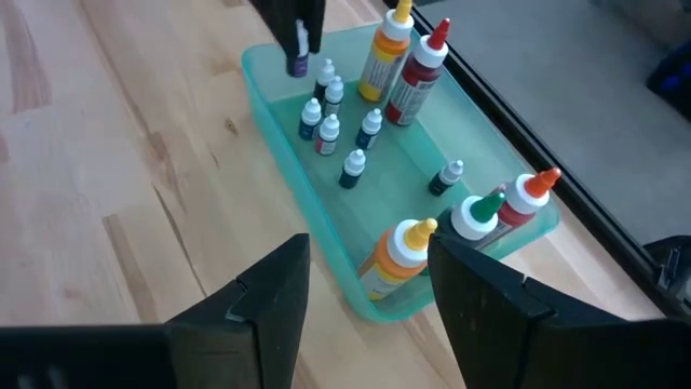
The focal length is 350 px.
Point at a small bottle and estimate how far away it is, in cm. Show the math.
Position in the image: (396, 260)
Edge pixels: (384, 233), (414, 276)
Size in the image = sqrt((414 - 384)^2 + (276 - 233)^2) = 52 px
Real size ≈ 3.3 cm
Distance = focal length * real size / size in the image = 350 * 3.3 / 52 = 22.2 cm
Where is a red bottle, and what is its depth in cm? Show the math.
Position in the image: (421, 71)
Edge pixels: (404, 62), (436, 78)
Size in the image = sqrt((436 - 404)^2 + (78 - 62)^2) = 36 px
Real size ≈ 3.3 cm
Distance = focal length * real size / size in the image = 350 * 3.3 / 36 = 32.1 cm
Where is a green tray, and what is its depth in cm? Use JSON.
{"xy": [349, 215], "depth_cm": 32.0}
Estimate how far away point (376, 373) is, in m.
0.262
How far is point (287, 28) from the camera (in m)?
0.254
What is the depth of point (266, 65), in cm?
31.9
